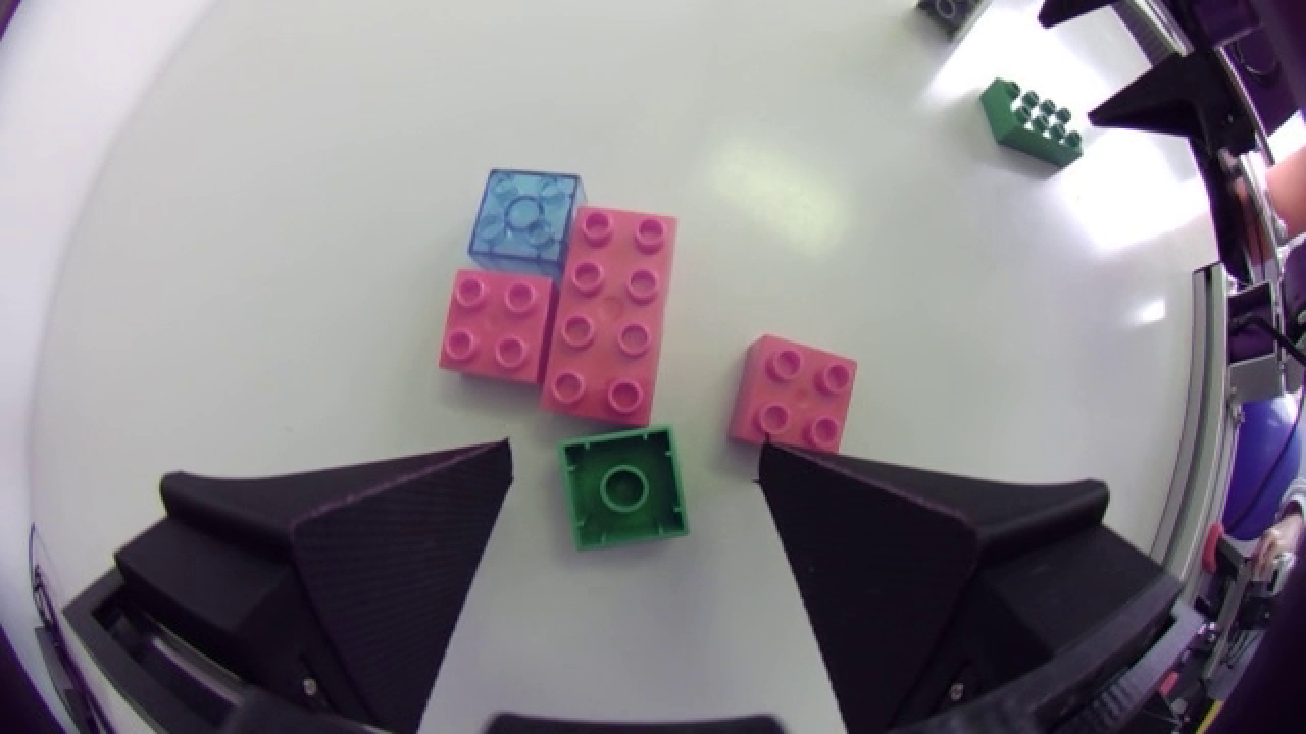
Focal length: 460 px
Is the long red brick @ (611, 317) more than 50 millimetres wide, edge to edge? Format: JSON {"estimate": false}
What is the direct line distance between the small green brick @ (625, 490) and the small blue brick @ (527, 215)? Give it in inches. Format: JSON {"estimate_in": 3.5}
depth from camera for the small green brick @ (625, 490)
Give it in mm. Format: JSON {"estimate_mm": 126}
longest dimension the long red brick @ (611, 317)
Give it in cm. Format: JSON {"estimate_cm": 6.2}
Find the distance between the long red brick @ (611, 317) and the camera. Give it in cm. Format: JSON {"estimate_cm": 13.2}
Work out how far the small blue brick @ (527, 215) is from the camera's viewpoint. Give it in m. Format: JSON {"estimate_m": 0.140}
